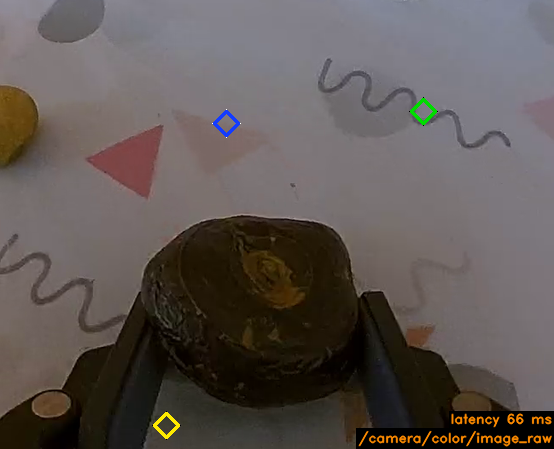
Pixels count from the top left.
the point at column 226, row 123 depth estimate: 16.4cm.
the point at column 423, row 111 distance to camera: 16.6cm.
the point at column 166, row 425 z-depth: 11.4cm.
